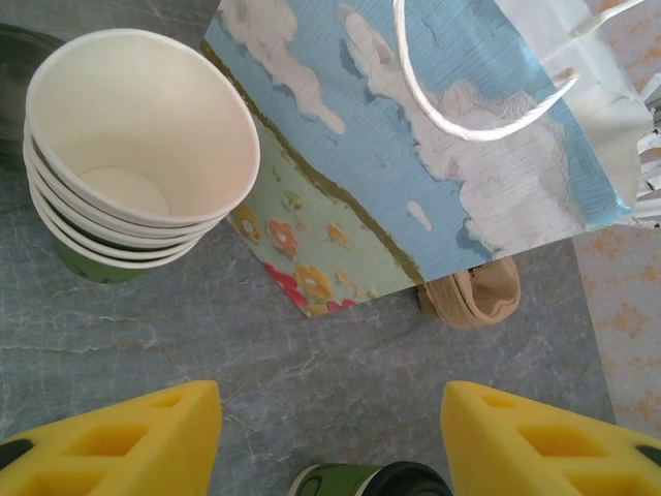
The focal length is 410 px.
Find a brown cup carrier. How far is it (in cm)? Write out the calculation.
Pixel: (490, 299)
Opposite edges: (427, 314), (519, 284)
Apparent size = √((519 − 427)² + (314 − 284)²) = 97 px
Real size ≈ 10.5 cm
Distance = focal length × real size / apparent size = 410 × 10.5 / 97 = 44.4 cm
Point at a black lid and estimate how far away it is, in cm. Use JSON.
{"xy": [403, 477], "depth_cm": 25.0}
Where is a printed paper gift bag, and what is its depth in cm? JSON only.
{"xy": [375, 200], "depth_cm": 24.7}
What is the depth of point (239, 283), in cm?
35.2
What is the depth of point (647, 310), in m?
0.67
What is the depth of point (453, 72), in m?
0.18
